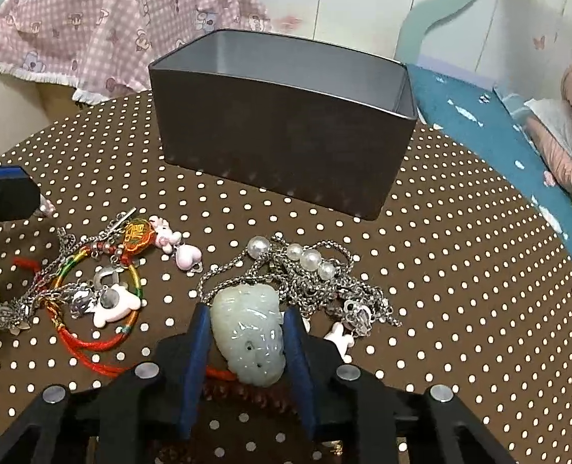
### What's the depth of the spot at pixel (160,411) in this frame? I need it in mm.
Approx. 63 millimeters.

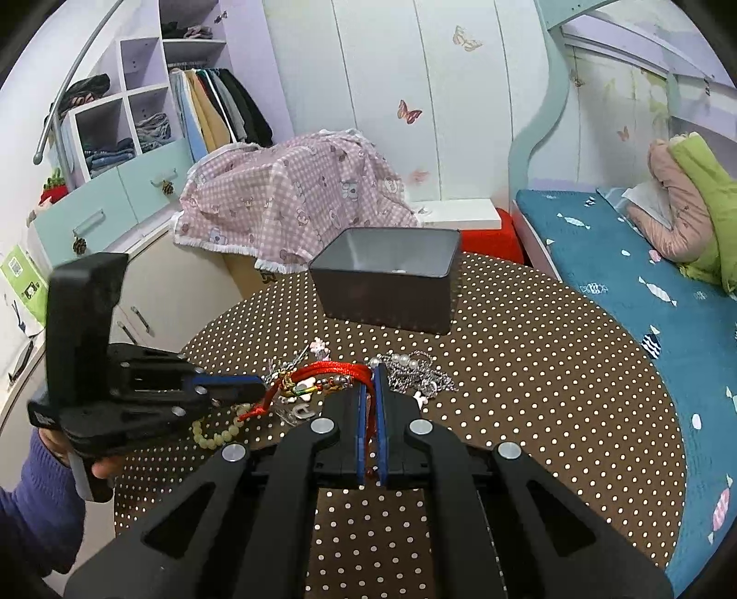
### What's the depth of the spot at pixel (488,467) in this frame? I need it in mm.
Approx. 63 millimeters.

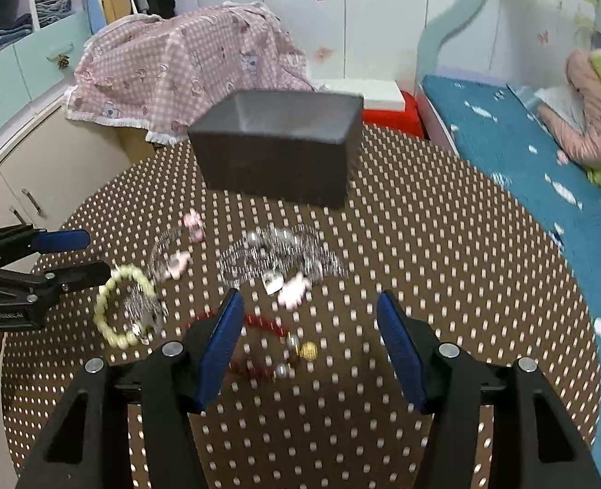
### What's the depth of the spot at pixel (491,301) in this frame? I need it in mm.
Approx. 167 millimeters.

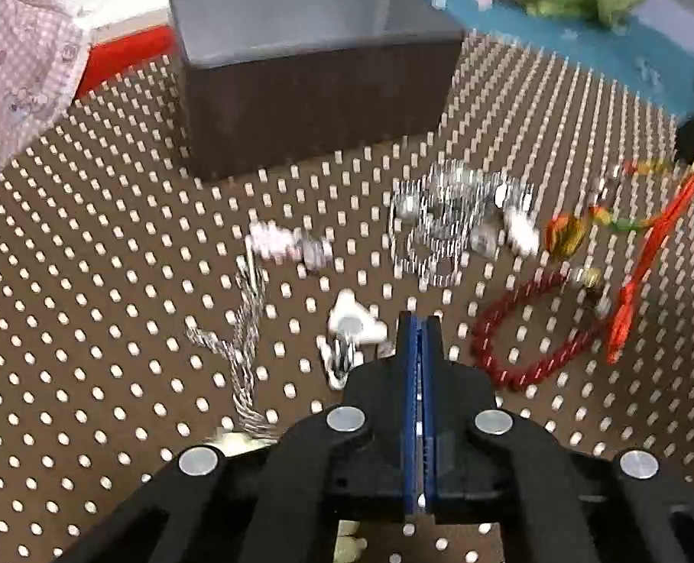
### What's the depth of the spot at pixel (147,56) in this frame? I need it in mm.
Approx. 1002 millimeters.

